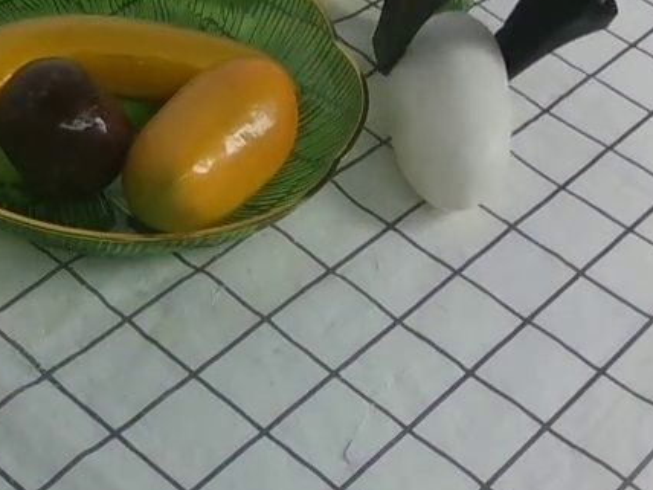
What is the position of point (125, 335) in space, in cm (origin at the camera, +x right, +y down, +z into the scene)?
(-8.7, 3.9, 59.5)

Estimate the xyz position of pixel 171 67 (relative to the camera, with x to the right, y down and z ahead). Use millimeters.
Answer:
(-73, -84, 658)

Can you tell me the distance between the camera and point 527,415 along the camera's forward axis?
2.029 ft

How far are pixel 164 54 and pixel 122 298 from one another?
0.409 ft

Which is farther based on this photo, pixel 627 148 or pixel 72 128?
pixel 627 148

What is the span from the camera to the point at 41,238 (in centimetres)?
59.7

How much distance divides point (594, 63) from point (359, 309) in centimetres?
27.0

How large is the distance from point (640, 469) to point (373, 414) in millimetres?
115

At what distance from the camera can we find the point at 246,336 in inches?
24.11

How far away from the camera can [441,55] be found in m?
0.691

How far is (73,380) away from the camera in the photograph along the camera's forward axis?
1.868 ft

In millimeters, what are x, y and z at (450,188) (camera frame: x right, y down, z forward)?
(60, -27, 697)

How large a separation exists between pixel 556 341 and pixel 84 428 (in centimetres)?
23.0

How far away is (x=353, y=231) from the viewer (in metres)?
0.679

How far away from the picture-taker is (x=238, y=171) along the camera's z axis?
60.9 centimetres

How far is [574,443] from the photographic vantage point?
613 millimetres

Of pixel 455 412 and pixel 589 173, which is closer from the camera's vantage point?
pixel 455 412

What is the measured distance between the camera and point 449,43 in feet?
2.277

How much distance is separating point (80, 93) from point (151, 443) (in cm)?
15.9

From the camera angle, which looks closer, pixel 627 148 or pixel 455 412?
pixel 455 412

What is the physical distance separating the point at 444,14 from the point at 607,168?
129 millimetres
